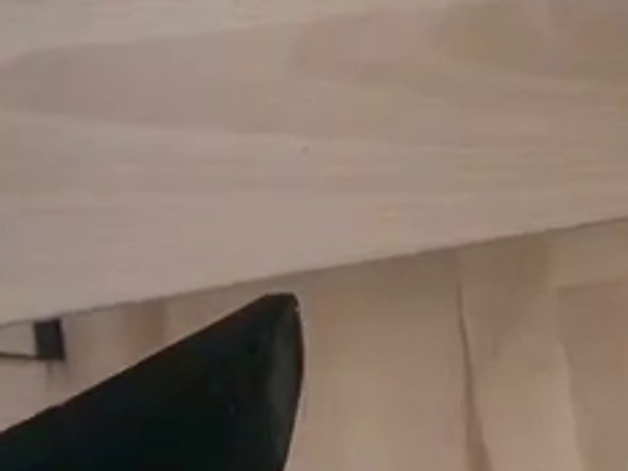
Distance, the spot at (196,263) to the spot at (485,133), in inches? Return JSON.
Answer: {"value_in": 3.8}
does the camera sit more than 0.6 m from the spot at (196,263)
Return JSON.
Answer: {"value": false}
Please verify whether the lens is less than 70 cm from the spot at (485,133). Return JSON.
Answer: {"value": true}
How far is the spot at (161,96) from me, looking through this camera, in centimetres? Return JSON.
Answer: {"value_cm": 28.4}
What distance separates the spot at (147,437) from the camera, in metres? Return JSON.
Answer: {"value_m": 0.076}
